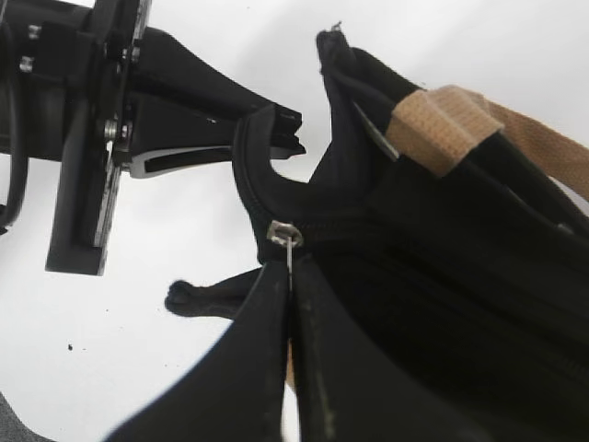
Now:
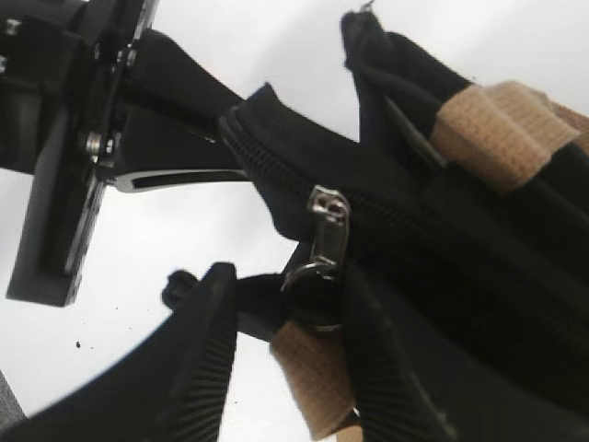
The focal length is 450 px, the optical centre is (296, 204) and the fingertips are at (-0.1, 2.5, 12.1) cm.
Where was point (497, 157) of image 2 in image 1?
[437, 144]
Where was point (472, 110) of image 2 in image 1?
[418, 109]
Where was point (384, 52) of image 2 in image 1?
[350, 62]
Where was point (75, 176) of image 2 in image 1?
[96, 160]
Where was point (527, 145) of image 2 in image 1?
[459, 134]
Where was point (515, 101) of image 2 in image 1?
[453, 101]
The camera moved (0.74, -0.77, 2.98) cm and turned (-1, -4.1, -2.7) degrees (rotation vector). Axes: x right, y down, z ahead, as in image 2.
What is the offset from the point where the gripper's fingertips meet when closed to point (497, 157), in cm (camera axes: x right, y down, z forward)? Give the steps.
Same point in image 1: (437, 144)
Lens distortion: small
Without the rotation = (437, 144) rotated by (1, 4.1, 2.7) degrees = (477, 142)
Parallax in x = 477 - 497 = -20 px
Pixels from centre = 477 - 296 = 181 px
Depth = (focal length · move right - pixels from centre · move ahead) / parallax = (450 · 0.74 - 181 · 2.98) / (-20) = (333 - 539.38) / (-20) = -206.38 / (-20) = 10.3 cm
Right of the camera = (x - centre x) · depth / focal length = (497 - 296) · 10.3 / 450 = 4.6 cm
Down from the camera = (y - centre y) · depth / focal length = (157 - 204) · 10.3 / 450 = -1.1 cm
From the fingertips = (right, down, depth) - fingertips = (4.6, -1.1, 10.3) - (-0.1, 2.5, 12.1) = (4.7, -3.6, -1.8) cm
Between the fingers? no
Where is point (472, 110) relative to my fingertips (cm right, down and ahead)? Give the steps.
Same point in image 1: (418, 109)
Lens distortion: small, but the parallax is too slight for a reliable depth
Depth by eye ≈ 10.9 cm
Right of the camera = (x - centre x) · depth / focal length = (472 - 296) · 10.9 / 450 = 4.3 cm
Down from the camera = (y - centre y) · depth / focal length = (110 - 204) · 10.9 / 450 = -2.3 cm
From the fingertips = (right, down, depth) - fingertips = (4.3, -2.3, 10.9) - (-0.1, 2.5, 12.1) = (4.4, -4.8, -1.2) cm
Between the fingers? no
